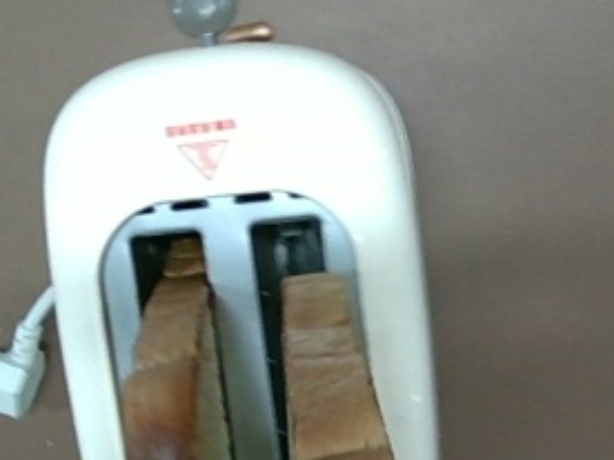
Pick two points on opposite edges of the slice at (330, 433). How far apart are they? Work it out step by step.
Actual size ≈ 1.7 cm
Edge pixels: (291, 436), (386, 430)
Size in pixels = √((386 − 291)² + (436 − 430)²) = 95 px
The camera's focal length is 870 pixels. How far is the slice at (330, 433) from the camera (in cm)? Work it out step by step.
Distance from the camera = focal length × actual size ÷ size in pixels = 870 × 1.7 ÷ 95 = 15.6 cm
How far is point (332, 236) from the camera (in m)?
0.30
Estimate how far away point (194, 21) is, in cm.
29.6
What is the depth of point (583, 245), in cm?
45.9
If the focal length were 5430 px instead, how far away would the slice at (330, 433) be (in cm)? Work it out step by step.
Distance from the camera = focal length × actual size ÷ size in pixels = 5430 × 1.7 ÷ 95 = 97.2 cm
